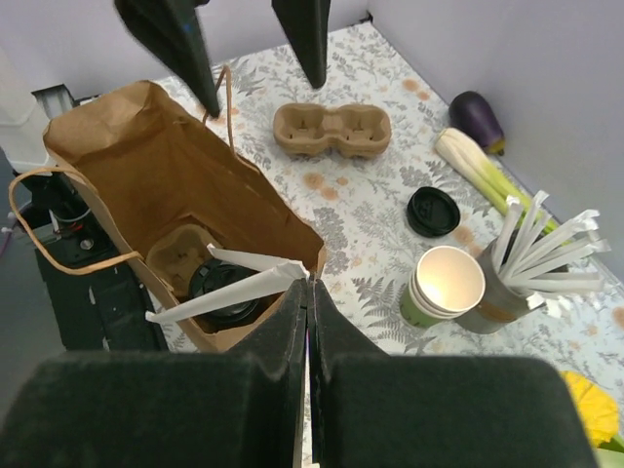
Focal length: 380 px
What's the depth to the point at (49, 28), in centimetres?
68.4cm.
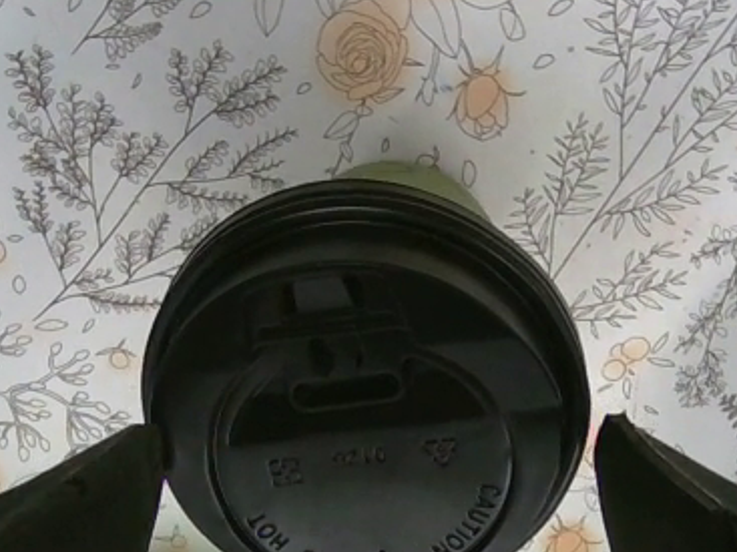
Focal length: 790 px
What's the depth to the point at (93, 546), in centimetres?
11.3cm.
